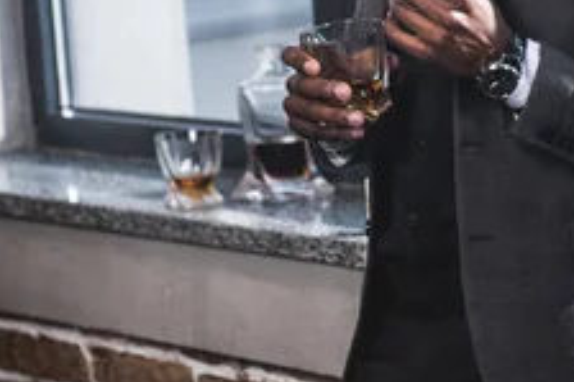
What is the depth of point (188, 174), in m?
3.064
